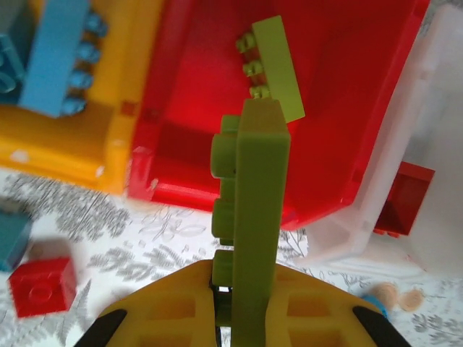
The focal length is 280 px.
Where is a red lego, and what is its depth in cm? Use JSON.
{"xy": [42, 285], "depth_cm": 18.5}
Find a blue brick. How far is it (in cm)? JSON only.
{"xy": [15, 224], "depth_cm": 18.0}
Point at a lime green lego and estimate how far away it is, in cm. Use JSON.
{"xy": [268, 36], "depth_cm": 16.8}
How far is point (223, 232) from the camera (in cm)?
7.2
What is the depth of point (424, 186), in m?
0.225
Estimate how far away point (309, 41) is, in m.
0.204
